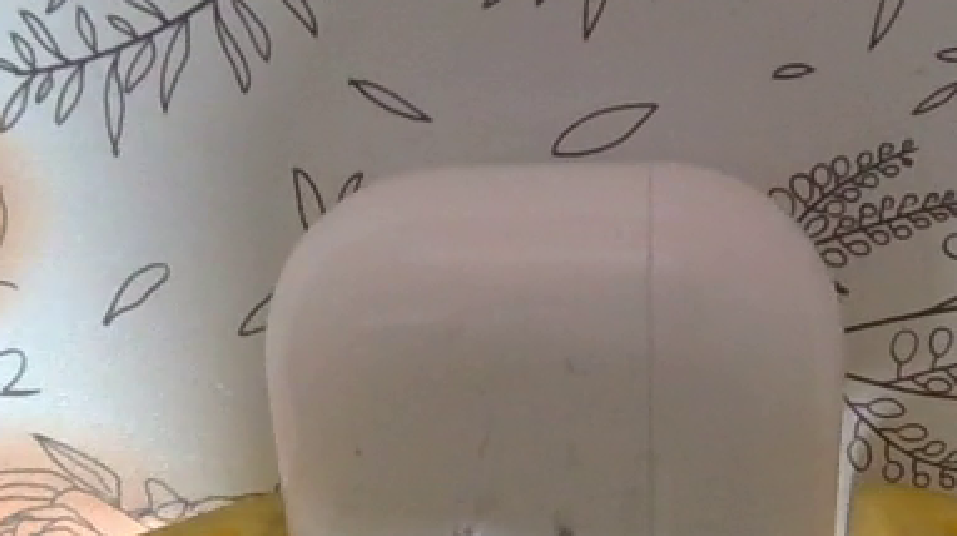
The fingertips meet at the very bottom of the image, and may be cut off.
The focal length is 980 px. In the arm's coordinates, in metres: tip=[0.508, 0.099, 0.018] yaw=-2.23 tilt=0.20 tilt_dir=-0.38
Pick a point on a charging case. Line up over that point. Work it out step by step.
Charging case: pixel (554, 381)
Where the gripper would land: (588, 534)
Gap right in the picture ≈ -0.001 m
Gap up in the picture ≈ 0.026 m
Picture right, in the arm's axes = (cos(yaw), sin(yaw)) = (cos(-2.23), sin(-2.23)) = (-0.612, -0.790)
Picture up, in the arm's axes = (-sin(yaw), cos(yaw)) = (0.790, -0.612)
Move = gap right × picture right + gap up × picture up = -0.001 × (-0.612, -0.790) + 0.026 × (0.790, -0.612) = (0.021, -0.015) m
New position = tip + move = (0.508, 0.099) + (0.021, -0.015) = (0.529, 0.084) m
Length of the move = √(0.021² + (-0.015)²) = 0.026 m
Already lined up (within 0.02 m)? 0.026 ≥ 0.02, so no
